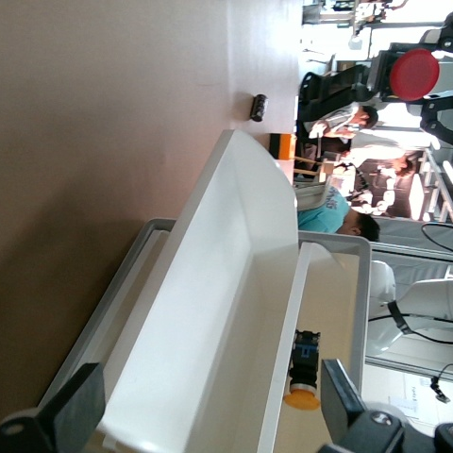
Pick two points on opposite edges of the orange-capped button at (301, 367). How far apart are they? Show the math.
Real span ≈ 8.0 cm
Edges: (301, 331), (301, 410)
Apparent span = 410 - 331 = 79 px
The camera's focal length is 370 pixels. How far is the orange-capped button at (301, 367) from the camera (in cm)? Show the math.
Distance from the camera = focal length · real span / apparent span = 370 · 8.0 / 79 = 37.5 cm
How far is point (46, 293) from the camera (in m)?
0.341
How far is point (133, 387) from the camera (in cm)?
21.6
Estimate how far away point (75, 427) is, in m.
0.123
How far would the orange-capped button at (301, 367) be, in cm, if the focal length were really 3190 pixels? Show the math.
Distance from the camera = focal length · real span / apparent span = 3190 · 8.0 / 79 = 323.0 cm
